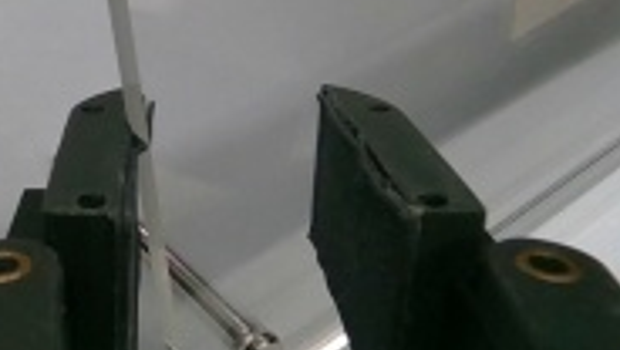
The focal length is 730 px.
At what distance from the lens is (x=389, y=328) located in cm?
8.4

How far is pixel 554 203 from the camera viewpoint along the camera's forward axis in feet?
0.663

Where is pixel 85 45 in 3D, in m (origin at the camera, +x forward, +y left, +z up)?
(0.183, 0.058, 0.034)

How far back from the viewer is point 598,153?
0.217 metres

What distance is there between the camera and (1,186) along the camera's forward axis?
153mm

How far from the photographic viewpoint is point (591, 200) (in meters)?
0.206

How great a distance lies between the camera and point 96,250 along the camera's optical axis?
0.246 feet

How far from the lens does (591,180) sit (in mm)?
211

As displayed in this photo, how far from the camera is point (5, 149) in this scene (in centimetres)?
15.9

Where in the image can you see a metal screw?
(213,307)

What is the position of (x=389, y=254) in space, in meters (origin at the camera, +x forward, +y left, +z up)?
(0.084, -0.008, -0.008)
